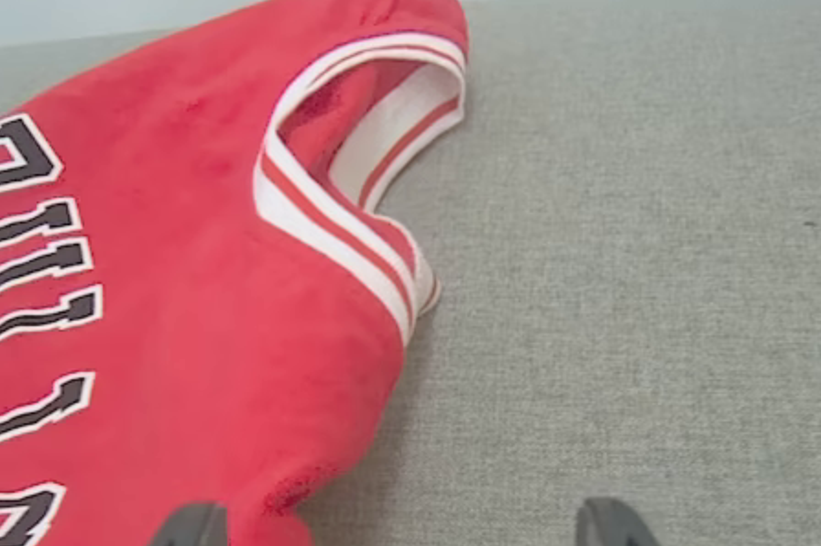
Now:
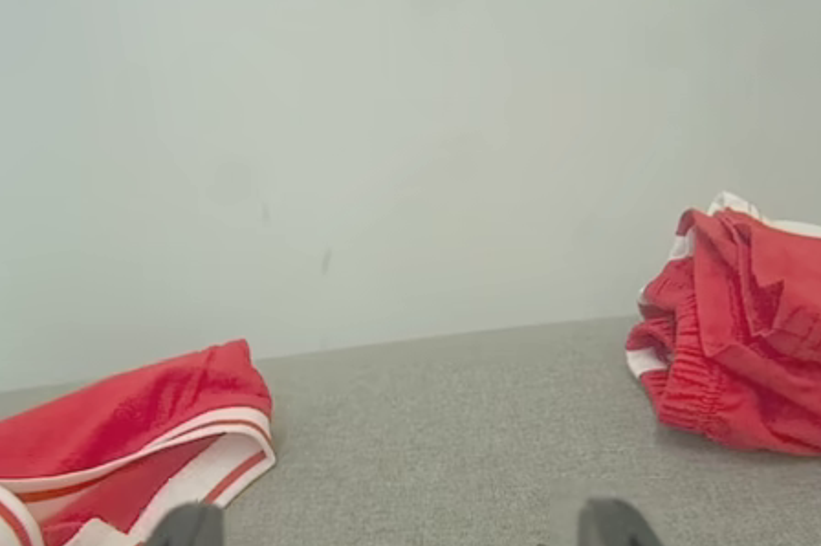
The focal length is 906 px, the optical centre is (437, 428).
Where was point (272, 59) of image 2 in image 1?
out of view
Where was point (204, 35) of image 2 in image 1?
out of view
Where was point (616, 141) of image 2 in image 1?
out of view
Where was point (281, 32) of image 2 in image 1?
out of view
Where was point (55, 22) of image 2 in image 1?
out of view
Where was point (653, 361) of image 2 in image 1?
out of view
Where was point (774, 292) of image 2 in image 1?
out of view
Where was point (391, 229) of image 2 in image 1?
out of view
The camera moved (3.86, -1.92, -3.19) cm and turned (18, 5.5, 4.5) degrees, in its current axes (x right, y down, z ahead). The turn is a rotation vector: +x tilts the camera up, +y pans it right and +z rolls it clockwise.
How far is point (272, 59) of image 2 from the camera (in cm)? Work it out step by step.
Same point in image 1: out of view, so can't triangulate
Estimated depth ~ 53.7 cm
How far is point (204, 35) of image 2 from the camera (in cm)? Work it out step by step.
Same point in image 1: out of view, so can't triangulate
Estimated depth ~ 53.2 cm
